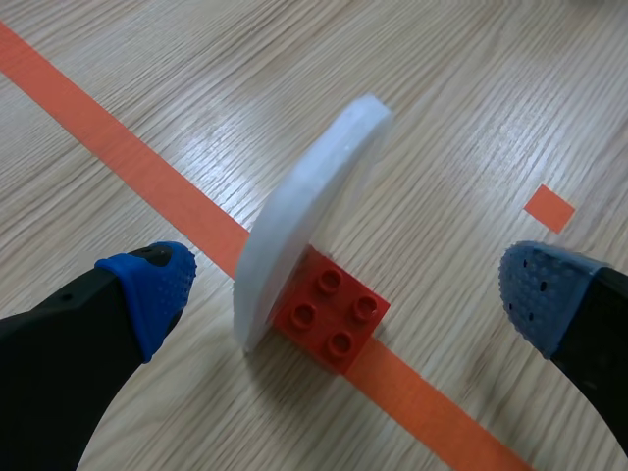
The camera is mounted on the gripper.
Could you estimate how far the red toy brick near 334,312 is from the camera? It's about 143 millimeters away.
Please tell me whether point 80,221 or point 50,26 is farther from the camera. I think point 50,26.
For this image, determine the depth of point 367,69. It's roughly 213 millimeters from the lens.
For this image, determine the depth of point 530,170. I'd estimate 195 millimeters.
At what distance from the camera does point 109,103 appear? It's 194 millimeters away.
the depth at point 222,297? About 162 millimeters from the camera.
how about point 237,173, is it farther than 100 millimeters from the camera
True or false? true
